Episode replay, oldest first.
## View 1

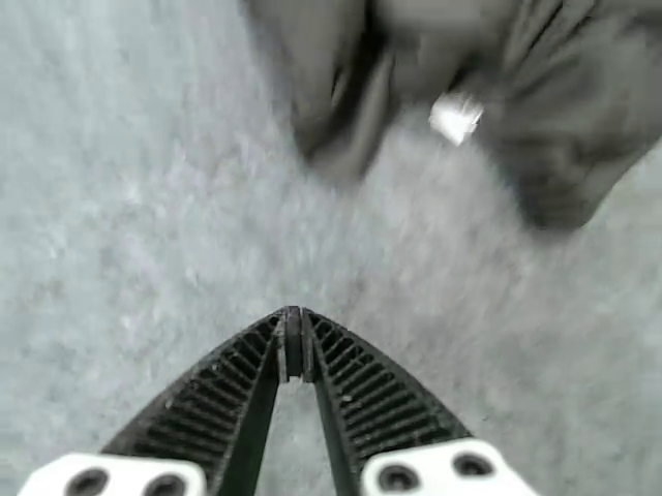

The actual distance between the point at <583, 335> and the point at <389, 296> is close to 64mm.
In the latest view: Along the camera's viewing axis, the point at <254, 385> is 102mm out.
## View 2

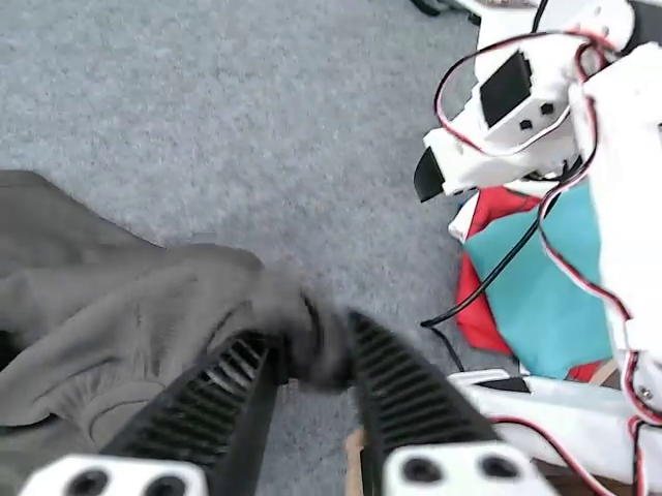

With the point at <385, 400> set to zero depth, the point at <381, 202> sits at 380mm.
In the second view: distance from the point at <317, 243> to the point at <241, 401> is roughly 341mm
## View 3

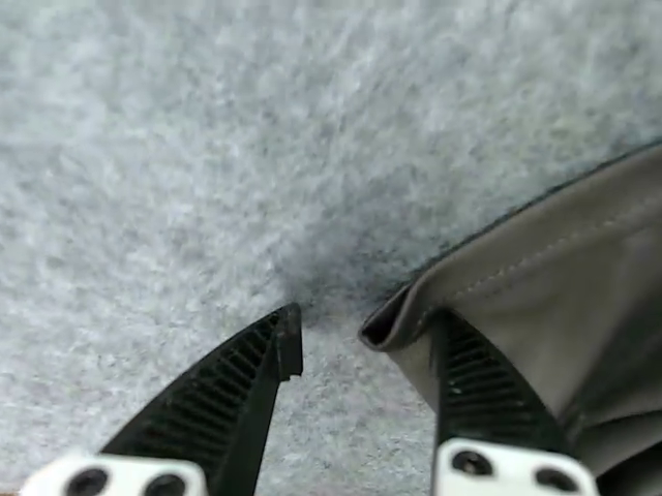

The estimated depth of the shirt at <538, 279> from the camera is 114mm.
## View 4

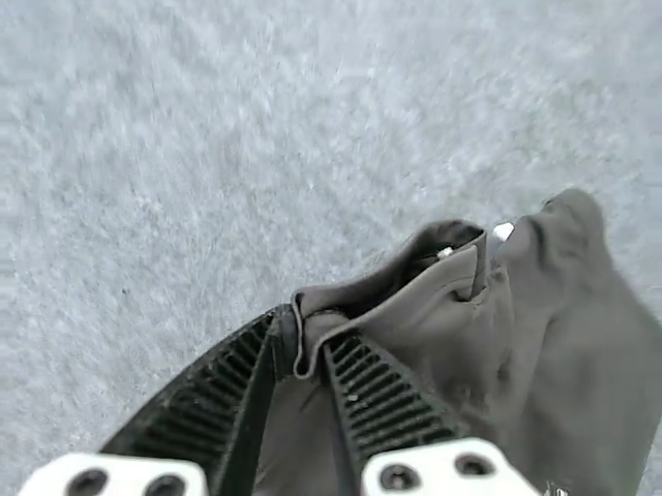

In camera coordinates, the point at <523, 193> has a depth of 338mm.
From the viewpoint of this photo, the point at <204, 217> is 324mm away.
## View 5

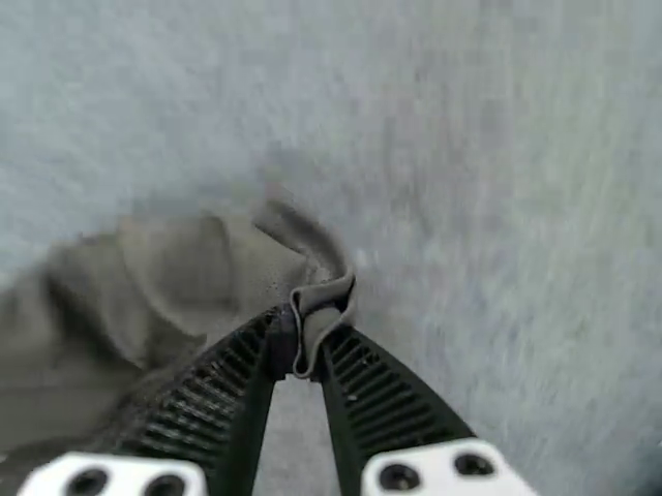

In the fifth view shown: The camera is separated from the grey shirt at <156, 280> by 179mm.
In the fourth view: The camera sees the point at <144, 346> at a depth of 310mm.
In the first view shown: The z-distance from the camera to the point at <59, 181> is 147mm.
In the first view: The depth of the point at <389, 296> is 151mm.
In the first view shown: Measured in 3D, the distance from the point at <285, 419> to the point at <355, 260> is 55mm.
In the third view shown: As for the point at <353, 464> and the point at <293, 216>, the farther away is the point at <353, 464>.
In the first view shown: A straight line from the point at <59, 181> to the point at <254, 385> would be 94mm long.
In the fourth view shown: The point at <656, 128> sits 349mm from the camera.
